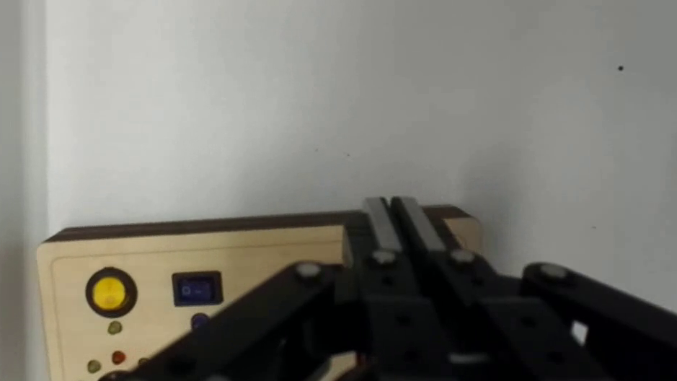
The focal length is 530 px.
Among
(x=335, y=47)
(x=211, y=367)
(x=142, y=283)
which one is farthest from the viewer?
(x=335, y=47)

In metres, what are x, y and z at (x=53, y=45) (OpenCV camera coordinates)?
(-0.135, -0.069, 0.238)

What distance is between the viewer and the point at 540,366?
0.301ft

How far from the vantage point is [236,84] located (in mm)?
244

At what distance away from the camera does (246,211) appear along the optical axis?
25.2 centimetres

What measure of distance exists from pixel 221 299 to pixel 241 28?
0.12 meters

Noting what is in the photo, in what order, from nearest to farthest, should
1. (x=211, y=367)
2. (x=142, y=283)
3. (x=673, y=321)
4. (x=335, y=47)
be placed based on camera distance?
(x=211, y=367) < (x=673, y=321) < (x=142, y=283) < (x=335, y=47)

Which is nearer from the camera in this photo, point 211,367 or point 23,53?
point 211,367

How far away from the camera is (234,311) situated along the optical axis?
10.6cm

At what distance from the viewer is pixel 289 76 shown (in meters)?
0.24

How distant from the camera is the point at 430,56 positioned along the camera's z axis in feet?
0.81

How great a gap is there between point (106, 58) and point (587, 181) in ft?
0.76

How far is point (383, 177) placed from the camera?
25.3cm

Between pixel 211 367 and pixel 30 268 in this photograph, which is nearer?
pixel 211 367

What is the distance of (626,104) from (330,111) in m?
0.13

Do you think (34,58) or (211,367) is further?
(34,58)

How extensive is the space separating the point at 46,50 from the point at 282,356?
205 millimetres

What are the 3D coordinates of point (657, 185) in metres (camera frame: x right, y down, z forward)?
(0.146, -0.002, 0.259)

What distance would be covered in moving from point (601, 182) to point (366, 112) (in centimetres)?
11.4

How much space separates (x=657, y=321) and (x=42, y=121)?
0.25 metres

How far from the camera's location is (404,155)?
0.25 m

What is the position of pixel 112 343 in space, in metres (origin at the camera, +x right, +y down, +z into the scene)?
(-0.099, 0.067, 0.227)

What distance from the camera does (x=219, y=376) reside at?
0.289 feet
